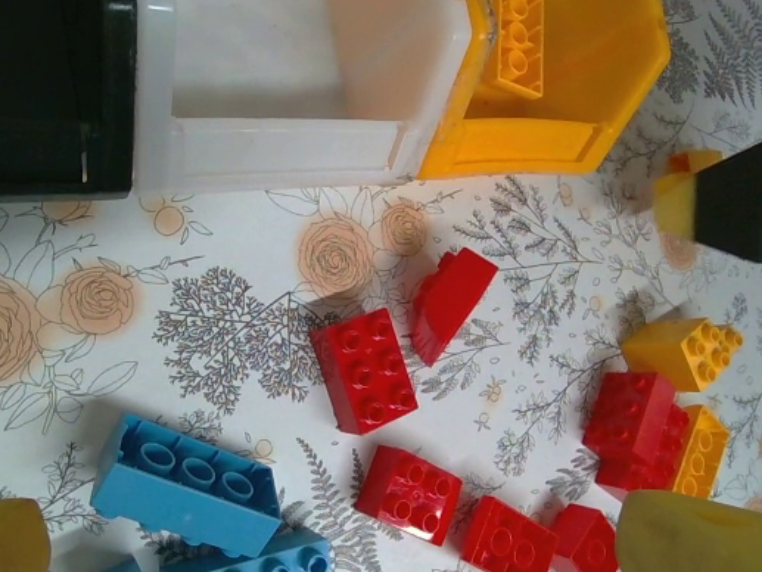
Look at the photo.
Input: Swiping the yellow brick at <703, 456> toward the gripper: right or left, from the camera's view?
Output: Left.
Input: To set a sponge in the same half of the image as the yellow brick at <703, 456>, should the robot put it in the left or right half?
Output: Right.
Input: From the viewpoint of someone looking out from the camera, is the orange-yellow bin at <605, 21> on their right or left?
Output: Right.
